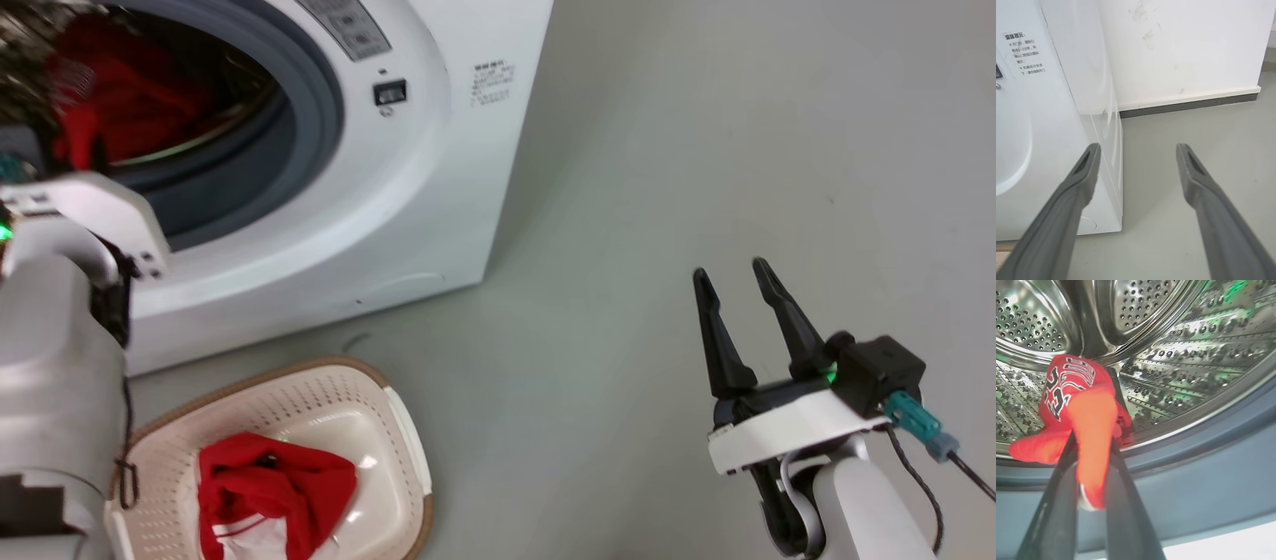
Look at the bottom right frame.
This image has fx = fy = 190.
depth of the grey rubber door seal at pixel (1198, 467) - 18.5 cm
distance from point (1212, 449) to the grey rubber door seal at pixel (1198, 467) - 2.0 cm
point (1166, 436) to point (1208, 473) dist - 5.6 cm
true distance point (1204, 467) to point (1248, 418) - 5.5 cm
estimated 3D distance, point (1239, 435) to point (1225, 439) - 1.1 cm
